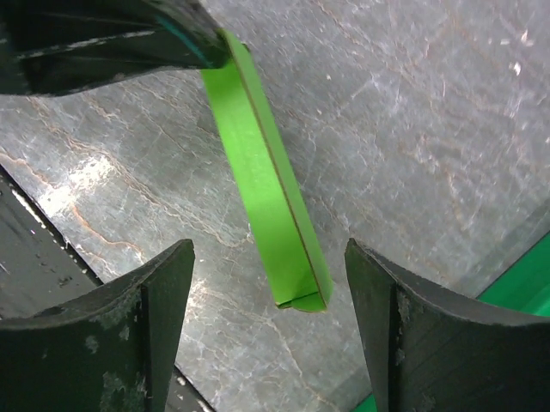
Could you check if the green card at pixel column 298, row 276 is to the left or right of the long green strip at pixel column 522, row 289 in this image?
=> left
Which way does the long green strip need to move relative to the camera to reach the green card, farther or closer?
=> closer
